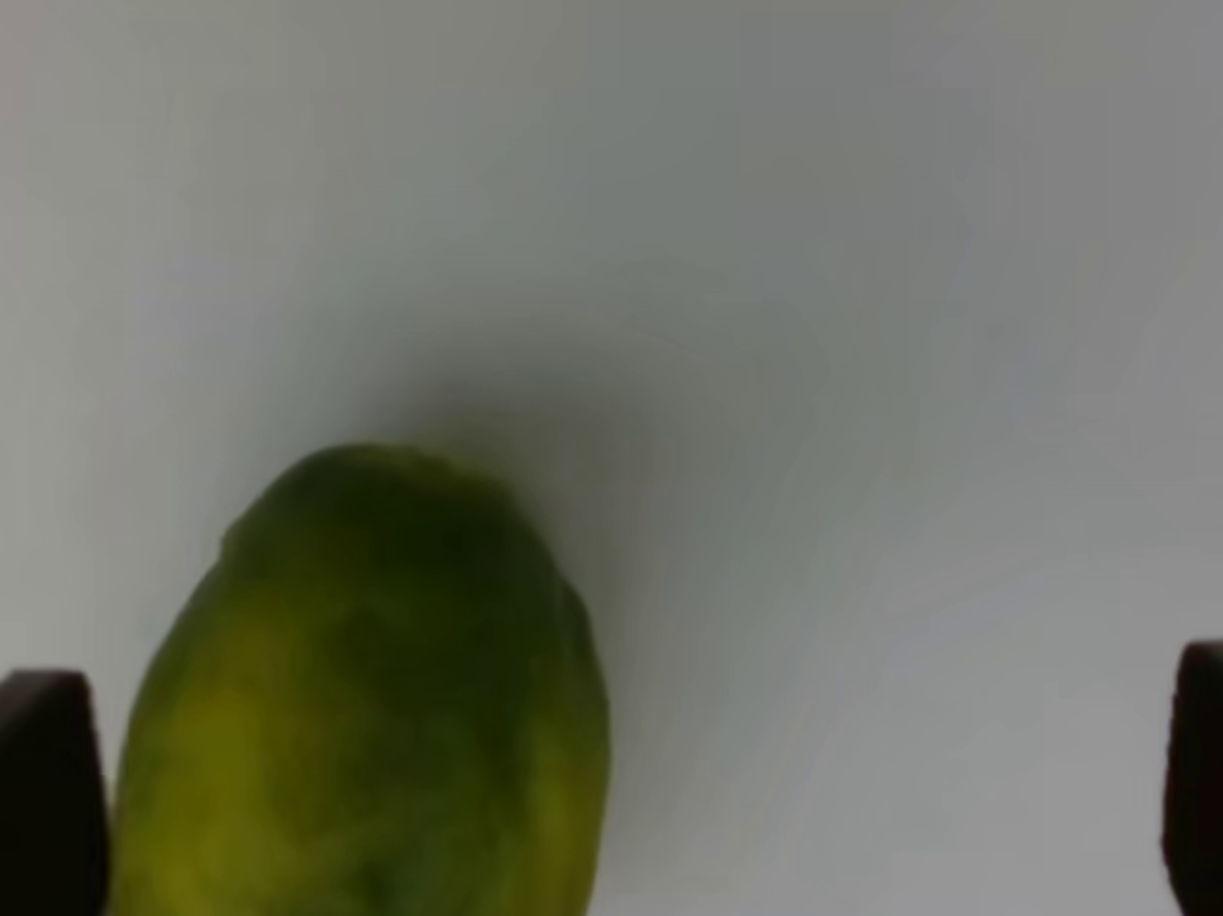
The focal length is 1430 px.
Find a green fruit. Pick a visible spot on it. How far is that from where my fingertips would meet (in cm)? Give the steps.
Where the fingertips would meet: at (639, 735), depth ≈ 12.0 cm
Green fruit: at (365, 743), depth ≈ 16.5 cm
Ahead = object depth − fingertip depth = 16.5 − 12.0 = 4.5 cm
Right of the fingertips ≈ -3.0 cm
Down from the fingertips ≈ 1.2 cm
Distance = √(ahead² + right² + down²) = √(4.5² + (-3.0)² + 1.2²) = 5.5 cm
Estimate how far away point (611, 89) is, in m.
0.21
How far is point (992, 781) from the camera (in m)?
0.22
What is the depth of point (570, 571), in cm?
21.8
